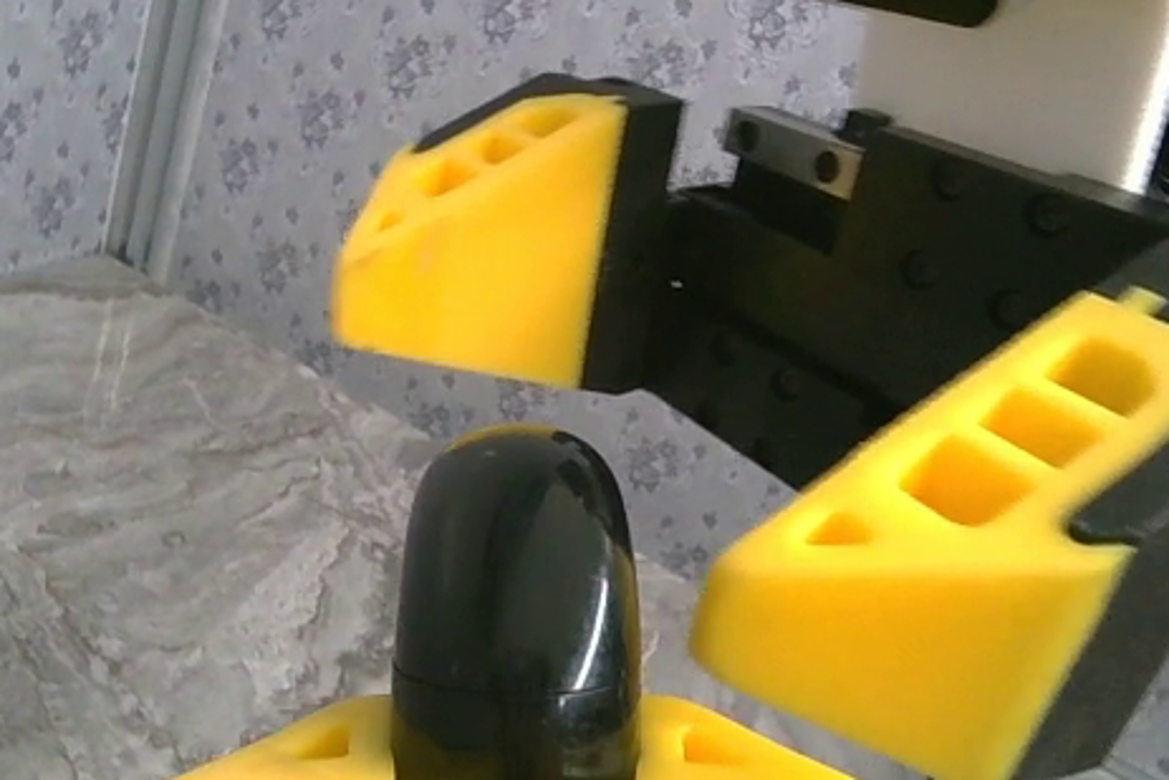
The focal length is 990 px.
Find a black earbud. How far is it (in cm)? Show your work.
Position in the image: (516, 619)
Edge pixels: (395, 704), (637, 704)
Size in the image = 637 - 395 = 242 px
Physical size ≈ 1.9 cm
Distance from the camera = focal length · physical size / size in the image = 990 · 1.9 / 242 = 7.8 cm
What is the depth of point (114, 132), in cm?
79.3
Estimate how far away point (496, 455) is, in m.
0.084
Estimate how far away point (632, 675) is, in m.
0.077
